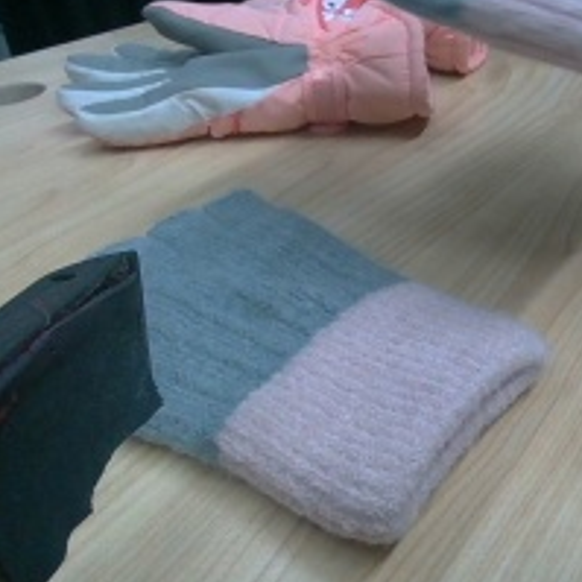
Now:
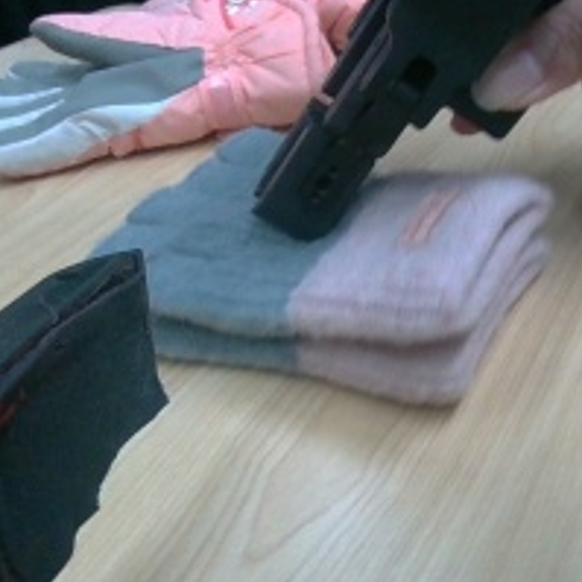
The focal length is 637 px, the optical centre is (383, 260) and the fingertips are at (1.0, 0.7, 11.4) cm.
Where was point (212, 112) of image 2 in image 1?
[311, 104]
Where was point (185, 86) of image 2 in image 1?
[289, 77]
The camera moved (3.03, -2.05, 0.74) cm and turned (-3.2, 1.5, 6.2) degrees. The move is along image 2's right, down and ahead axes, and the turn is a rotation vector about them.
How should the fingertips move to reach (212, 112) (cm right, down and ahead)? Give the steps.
Same point in image 1: (311, 104)
Lens distortion: small
With the camera's turn undone = (311, 104) rotated by (3.2, -1.5, -6.2) degrees = (274, 75)
Shift in x = 274 - 212 = 62 px
Pixels from centre = 274 - 383 = -109 px
Depth = (focal length * move right - pixels from centre * move ahead) / shift = (637 * 3.03 - (-109) * 0.74) / 62 = (1930.11 - (-80.66)) / 62 = 2010.77 / 62 = 32.4 cm
Right of the camera = (x - centre x) * depth / focal length = (212 - 383) * 32.4 / 637 = -8.7 cm
Down from the camera = (y - centre y) * depth / focal length = (112 - 260) * 32.4 / 637 = -7.5 cm
Offset = (right, down, depth) - fingertips = (-8.7, -7.5, 32.4) - (1.0, 0.7, 11.4) = (-9.7, -8.2, 21.0) cm
Would the fingertips close on that exact spot? no
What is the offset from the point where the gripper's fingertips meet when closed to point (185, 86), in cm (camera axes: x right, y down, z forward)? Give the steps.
Same point in image 1: (289, 77)
Lens distortion: small
With the camera's turn undone = (289, 77) rotated by (3.2, -1.5, -6.2) degrees = (248, 49)
Shift in x = 248 - 185 = 63 px
Pixels from centre = 248 - 383 = -135 px
Depth = (focal length * move right - pixels from centre * move ahead) / shift = (637 * 3.03 - (-135) * 0.74) / 63 = (1930.11 - (-99.9)) / 63 = 2030.01 / 63 = 32.2 cm
Right of the camera = (x - centre x) * depth / focal length = (185 - 383) * 32.2 / 637 = -10.0 cm
Down from the camera = (y - centre y) * depth / focal length = (86 - 260) * 32.2 / 637 = -8.8 cm
Offset = (right, down, depth) - fingertips = (-10.0, -8.8, 32.2) - (1.0, 0.7, 11.4) = (-11.0, -9.5, 20.8) cm
Would the fingertips close on that exact spot? no
